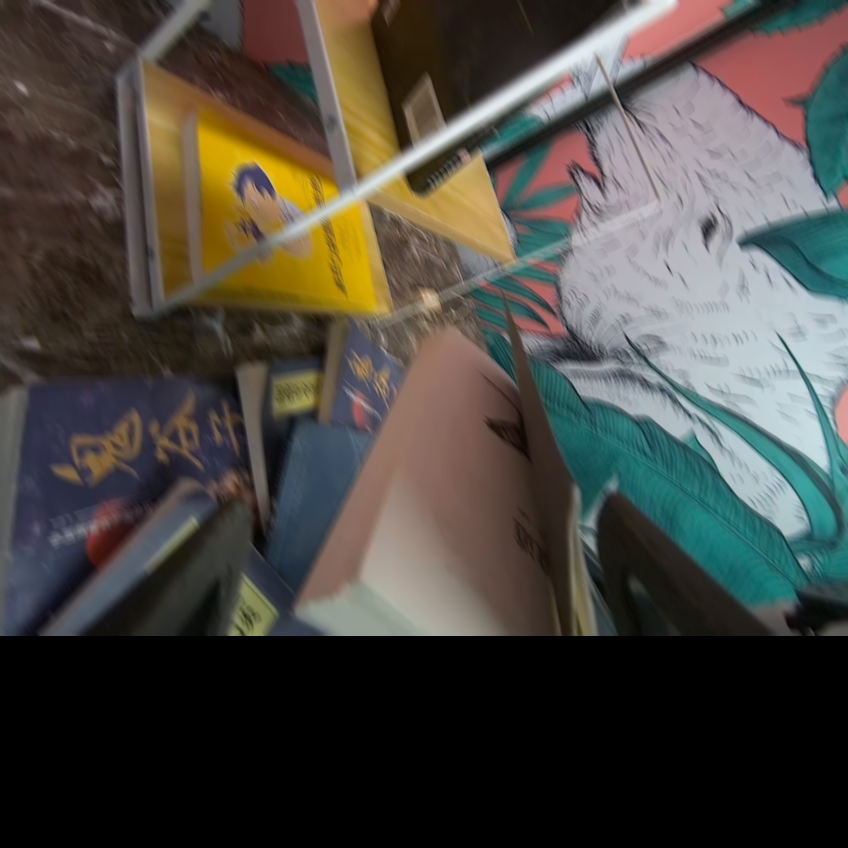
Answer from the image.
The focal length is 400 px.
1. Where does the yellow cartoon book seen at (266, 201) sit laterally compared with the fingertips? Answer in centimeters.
My estimate is 13.8 centimetres left.
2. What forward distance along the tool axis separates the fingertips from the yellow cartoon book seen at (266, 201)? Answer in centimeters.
Something like 30.7 centimetres.
